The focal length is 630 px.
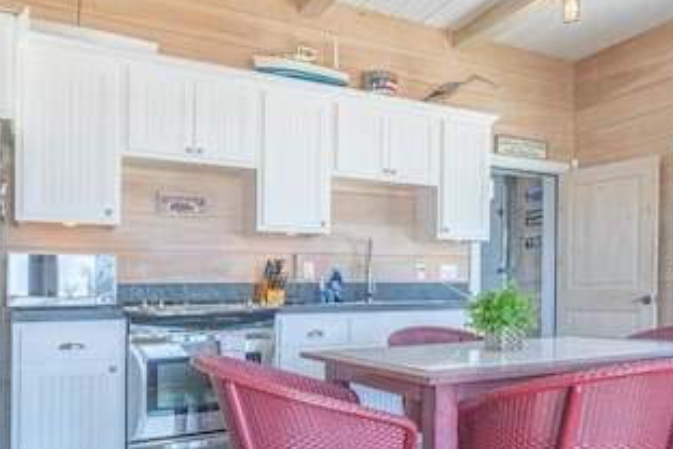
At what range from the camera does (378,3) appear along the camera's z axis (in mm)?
4692

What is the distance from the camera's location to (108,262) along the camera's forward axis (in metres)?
3.68

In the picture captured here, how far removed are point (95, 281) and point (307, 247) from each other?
4.44ft

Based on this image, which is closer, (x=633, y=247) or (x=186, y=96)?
(x=186, y=96)

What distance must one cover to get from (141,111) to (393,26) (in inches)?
83.0

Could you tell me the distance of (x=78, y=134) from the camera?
3.50 meters

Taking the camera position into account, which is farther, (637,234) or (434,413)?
(637,234)

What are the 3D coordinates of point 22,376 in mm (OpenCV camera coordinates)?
(-1453, 722, 3020)

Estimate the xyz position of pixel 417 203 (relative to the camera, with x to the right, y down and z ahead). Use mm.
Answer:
(623, -140, 4775)

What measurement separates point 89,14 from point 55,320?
1.86 m

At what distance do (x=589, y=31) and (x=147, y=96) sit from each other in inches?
135

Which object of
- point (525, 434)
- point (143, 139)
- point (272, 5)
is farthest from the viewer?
point (272, 5)

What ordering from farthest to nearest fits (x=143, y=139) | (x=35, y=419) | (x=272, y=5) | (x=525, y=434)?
(x=272, y=5), (x=143, y=139), (x=35, y=419), (x=525, y=434)

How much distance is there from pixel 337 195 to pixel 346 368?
250 cm

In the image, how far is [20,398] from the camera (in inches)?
118

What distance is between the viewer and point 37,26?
372 centimetres

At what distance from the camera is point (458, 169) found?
4580 mm

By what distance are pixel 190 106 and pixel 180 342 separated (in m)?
1.35

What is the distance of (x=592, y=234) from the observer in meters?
5.21

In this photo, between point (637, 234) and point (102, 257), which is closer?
point (102, 257)

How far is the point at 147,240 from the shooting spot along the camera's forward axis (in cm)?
388

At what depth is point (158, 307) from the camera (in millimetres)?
3614

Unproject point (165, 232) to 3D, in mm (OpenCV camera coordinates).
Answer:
(-1018, 64, 3937)
